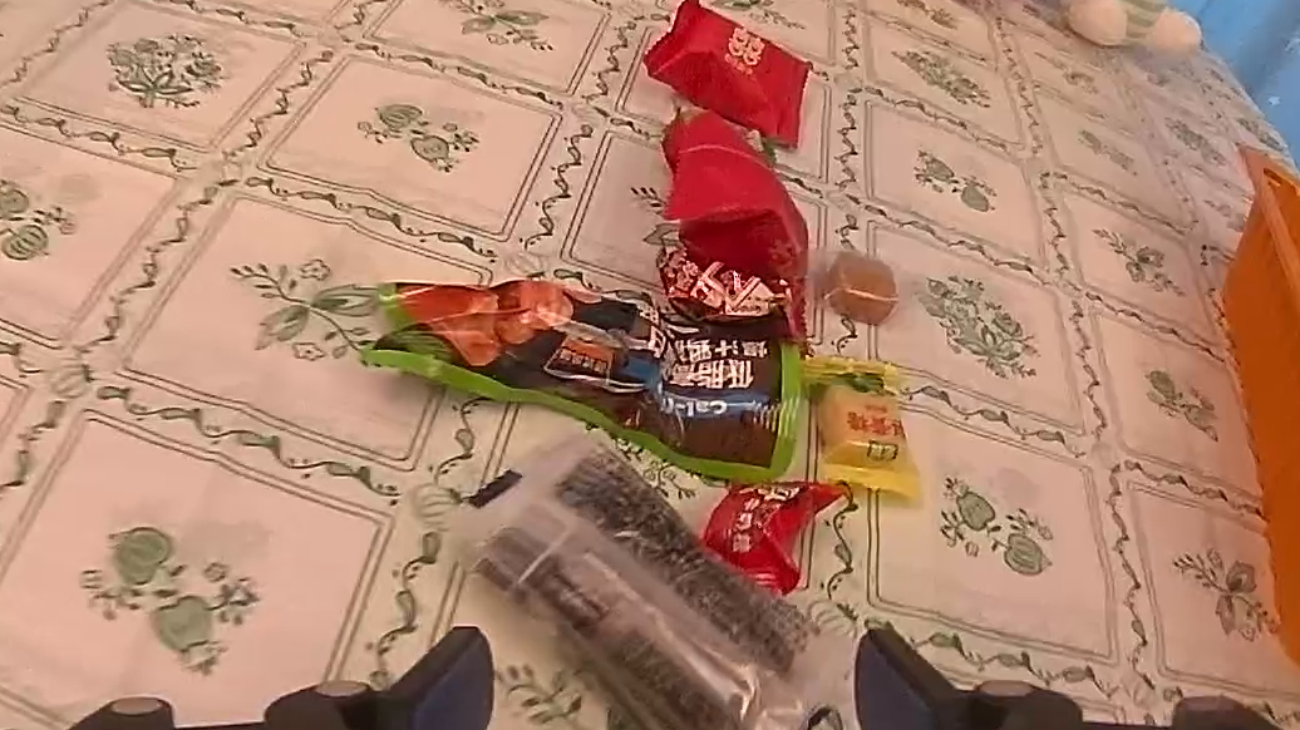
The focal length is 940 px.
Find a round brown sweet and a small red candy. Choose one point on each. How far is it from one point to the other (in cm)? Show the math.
Round brown sweet: at (861, 286), depth ≈ 29.6 cm
Small red candy: at (766, 531), depth ≈ 21.7 cm
Difference across the image ≈ 7.9 cm
Depth difference = 29.6 - 21.7 = 7.9 cm
Straight-line distance = √(difference across the image² + depth difference²) = √(7.9² + 7.9²) = 11.2 cm
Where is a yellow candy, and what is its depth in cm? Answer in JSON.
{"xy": [863, 429], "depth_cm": 25.4}
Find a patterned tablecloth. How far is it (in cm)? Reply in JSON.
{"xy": [73, 280], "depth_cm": 21.6}
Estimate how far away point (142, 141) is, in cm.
25.3
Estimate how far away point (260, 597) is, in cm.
18.6
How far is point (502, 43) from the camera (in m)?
0.339
